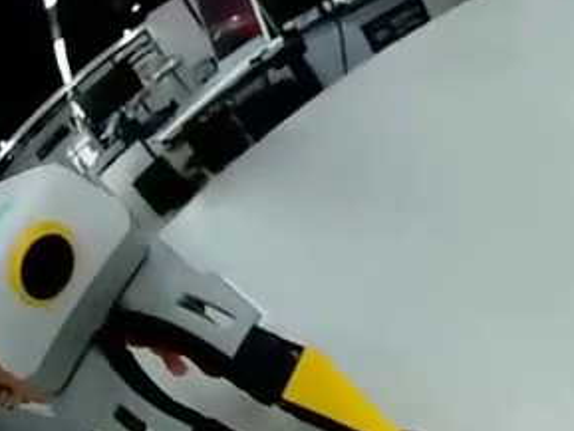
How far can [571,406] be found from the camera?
0.372 ft

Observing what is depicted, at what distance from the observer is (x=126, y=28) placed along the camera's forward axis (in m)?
5.083

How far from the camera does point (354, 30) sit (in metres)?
1.979

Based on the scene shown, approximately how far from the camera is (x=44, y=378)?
12.6 centimetres

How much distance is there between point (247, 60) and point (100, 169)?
3.650 m

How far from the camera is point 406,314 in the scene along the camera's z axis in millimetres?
202

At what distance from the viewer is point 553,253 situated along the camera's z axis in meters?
0.172

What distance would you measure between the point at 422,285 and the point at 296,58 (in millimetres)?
718

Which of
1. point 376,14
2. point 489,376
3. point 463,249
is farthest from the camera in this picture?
point 376,14

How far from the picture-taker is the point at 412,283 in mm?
217

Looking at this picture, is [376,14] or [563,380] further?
[376,14]

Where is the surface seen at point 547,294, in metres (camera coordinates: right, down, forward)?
(0.114, 0.034, 0.157)

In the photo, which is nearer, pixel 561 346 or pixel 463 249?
pixel 561 346

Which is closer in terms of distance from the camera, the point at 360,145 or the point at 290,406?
the point at 290,406

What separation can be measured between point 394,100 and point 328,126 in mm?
91

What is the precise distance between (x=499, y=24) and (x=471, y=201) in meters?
0.451

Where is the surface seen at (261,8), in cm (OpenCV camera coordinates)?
(-6.2, -34.6, 64.8)

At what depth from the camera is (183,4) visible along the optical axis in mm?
5212

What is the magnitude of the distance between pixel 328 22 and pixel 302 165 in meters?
1.806

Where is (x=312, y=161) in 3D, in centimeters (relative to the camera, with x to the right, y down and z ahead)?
(2.6, -5.7, 44.8)

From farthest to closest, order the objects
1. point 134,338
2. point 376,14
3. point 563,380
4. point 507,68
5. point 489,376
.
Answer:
1. point 376,14
2. point 507,68
3. point 134,338
4. point 489,376
5. point 563,380

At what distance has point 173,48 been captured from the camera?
5338 millimetres

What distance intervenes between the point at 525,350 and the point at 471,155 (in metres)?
0.175
